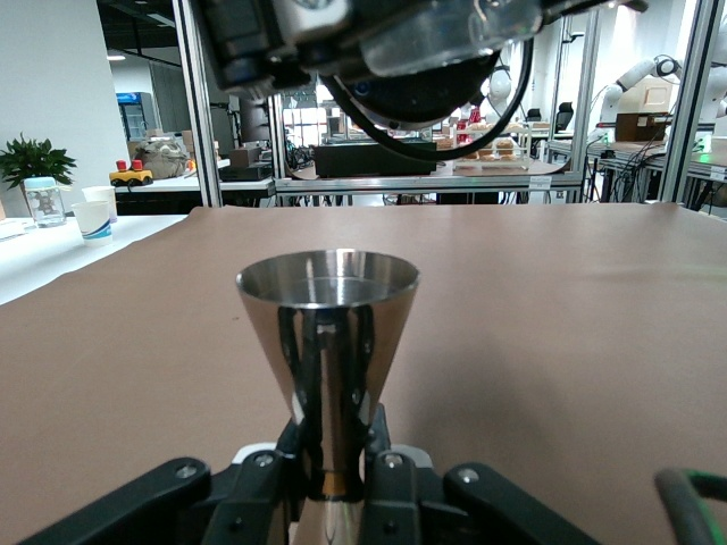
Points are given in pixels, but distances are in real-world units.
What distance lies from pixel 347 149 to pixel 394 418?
58.95 inches

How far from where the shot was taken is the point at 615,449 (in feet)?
0.98

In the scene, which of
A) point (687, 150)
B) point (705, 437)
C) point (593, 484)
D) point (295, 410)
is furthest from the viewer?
point (687, 150)

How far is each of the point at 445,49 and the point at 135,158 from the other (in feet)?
6.77

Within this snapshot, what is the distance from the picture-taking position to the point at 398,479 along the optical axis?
0.361 feet

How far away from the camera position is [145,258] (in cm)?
76.9

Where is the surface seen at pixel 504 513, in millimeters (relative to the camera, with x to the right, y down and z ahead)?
(30, 52, 96)

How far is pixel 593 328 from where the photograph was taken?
0.46 m

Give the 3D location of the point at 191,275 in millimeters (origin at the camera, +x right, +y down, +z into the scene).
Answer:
(-269, -3, 673)

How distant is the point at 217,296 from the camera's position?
58.8cm

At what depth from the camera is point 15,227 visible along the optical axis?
105.6 centimetres

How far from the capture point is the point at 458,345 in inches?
17.39

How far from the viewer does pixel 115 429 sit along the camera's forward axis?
0.33 meters

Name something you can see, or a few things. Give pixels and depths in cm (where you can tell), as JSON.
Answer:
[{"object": "beaker", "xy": [448, 45]}, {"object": "upright steel jigger", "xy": [327, 329], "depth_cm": 10.2}]

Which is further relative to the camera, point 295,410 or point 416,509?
point 295,410

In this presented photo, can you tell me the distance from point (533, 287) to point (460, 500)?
519 millimetres

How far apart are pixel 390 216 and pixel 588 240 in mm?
430

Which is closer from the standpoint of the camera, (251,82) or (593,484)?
(251,82)
